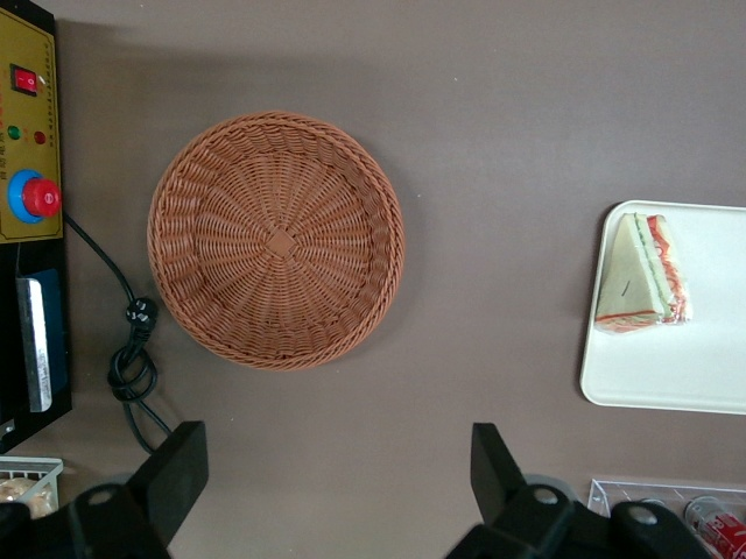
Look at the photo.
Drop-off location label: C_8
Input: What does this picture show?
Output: It shows a grey surface seen from above, with a round woven basket, a wrapped sandwich on a white tray, and part of a machine with a yellow control panel.
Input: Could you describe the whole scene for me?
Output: A round wicker basket sits on a plain grey surface, with a white tray holding a packaged sandwich to its right. On the left is a black machine with a yellow panel, a red button and a bundled black cable nearby. Dark gripper fingers reach in from the bottom, near a clear container with a red and silver can and a white container in the opposite corner.
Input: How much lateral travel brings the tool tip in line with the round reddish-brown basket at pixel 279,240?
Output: 10 cm to the left
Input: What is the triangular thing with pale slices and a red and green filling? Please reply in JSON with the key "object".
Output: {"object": "sandwich"}
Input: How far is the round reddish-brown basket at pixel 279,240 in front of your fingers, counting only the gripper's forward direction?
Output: 40 cm
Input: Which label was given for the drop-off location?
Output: The drop-off location is labelled C_8.
